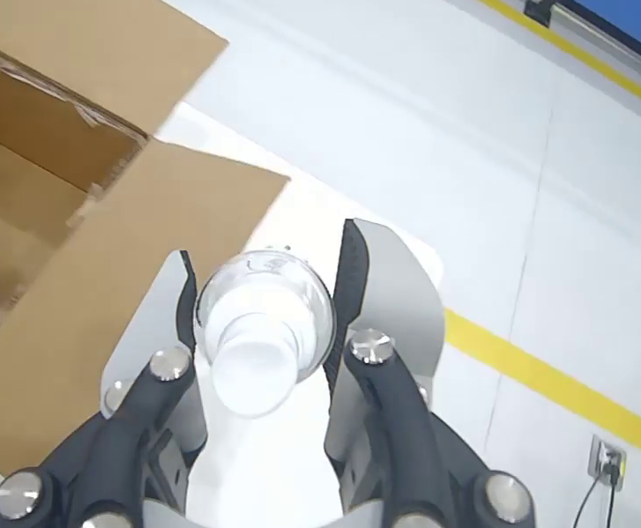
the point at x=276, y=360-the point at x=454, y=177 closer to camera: point at x=276, y=360
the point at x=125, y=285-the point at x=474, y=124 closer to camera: point at x=125, y=285
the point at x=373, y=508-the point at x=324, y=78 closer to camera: point at x=373, y=508
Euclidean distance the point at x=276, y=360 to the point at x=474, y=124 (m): 1.66
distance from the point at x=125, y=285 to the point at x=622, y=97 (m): 2.33
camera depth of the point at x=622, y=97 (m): 1.91
